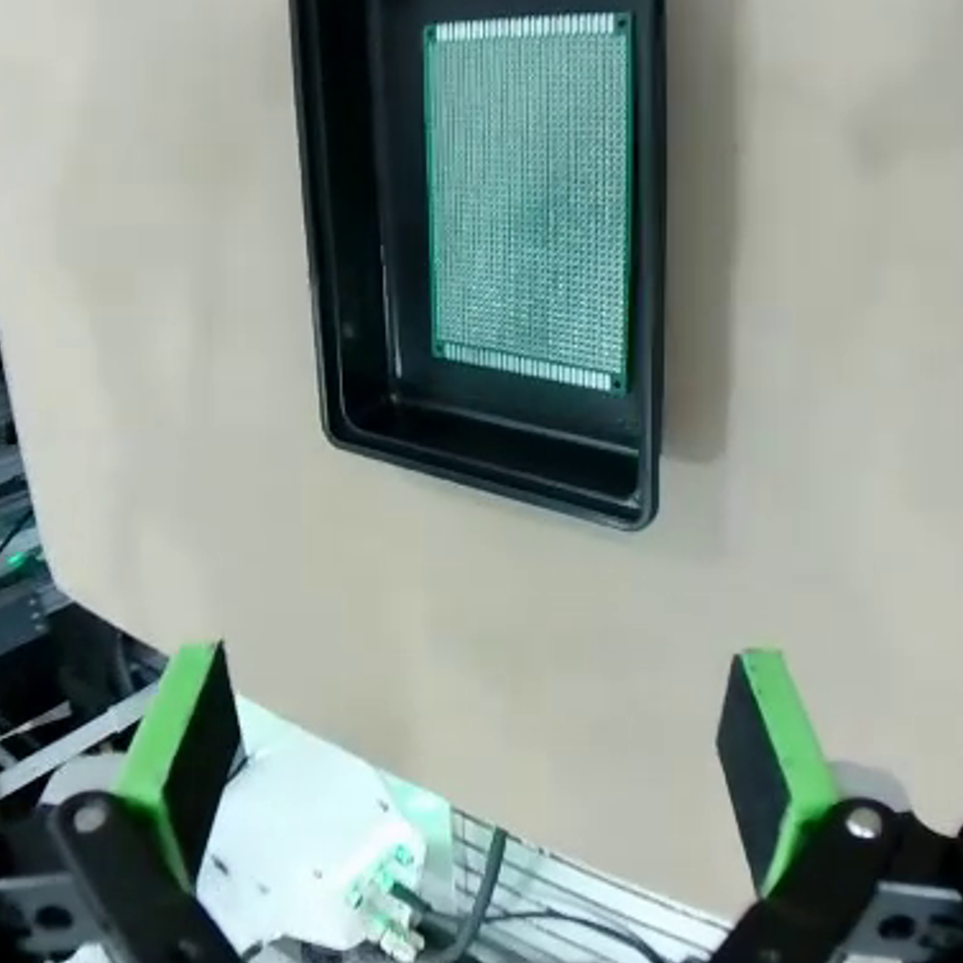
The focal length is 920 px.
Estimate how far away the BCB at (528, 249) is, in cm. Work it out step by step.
Physical span ≈ 11.9 cm
Opposite edges: (528, 16), (528, 376)
Span in pixels = 376 - 16 = 360 px
Depth = focal length * physical span / span in pixels = 920 * 11.9 / 360 = 30.4 cm
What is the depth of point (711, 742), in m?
0.309
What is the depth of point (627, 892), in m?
0.547
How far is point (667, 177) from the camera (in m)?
0.243
